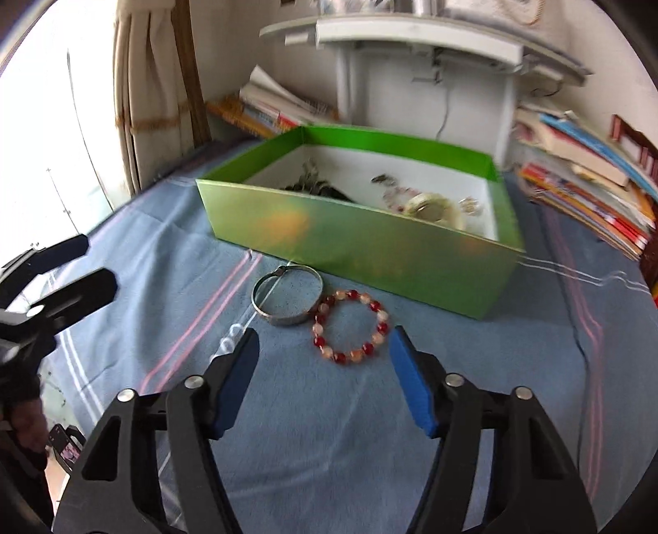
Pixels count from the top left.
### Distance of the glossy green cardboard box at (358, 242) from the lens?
17.7 cm

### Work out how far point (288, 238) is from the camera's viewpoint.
20.8 cm

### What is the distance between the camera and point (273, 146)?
30.1 cm

